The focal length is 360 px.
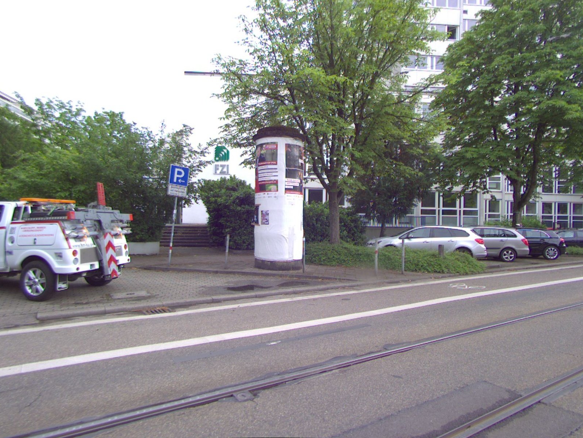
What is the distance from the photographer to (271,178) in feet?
35.2

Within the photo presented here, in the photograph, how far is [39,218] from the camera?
6.62 metres

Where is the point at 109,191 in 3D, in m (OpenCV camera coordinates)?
(-7.34, -1.05, 14.12)

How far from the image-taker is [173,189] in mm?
11302

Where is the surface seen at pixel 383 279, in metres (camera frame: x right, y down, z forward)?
(2.55, 1.60, 10.12)

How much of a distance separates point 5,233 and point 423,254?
456 inches

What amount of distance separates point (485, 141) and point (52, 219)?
62.6 feet

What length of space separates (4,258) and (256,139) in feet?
22.8

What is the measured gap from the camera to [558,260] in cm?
1595

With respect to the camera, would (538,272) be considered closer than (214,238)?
Yes

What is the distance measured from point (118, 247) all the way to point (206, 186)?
787cm

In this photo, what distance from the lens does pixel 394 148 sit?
2031cm

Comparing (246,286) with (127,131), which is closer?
(127,131)

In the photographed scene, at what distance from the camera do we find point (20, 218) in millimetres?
6716

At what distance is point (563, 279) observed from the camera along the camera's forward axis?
1027 centimetres

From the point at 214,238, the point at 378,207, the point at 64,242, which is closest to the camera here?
the point at 64,242

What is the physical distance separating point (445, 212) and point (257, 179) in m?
23.7

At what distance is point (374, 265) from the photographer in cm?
1070

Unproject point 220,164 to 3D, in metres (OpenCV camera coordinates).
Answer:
(-5.17, -3.83, 25.95)

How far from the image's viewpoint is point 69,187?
11.7 m

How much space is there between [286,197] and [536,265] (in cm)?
1009

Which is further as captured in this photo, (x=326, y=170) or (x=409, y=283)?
(x=326, y=170)

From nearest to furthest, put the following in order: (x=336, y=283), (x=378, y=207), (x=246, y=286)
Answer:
(x=336, y=283), (x=246, y=286), (x=378, y=207)
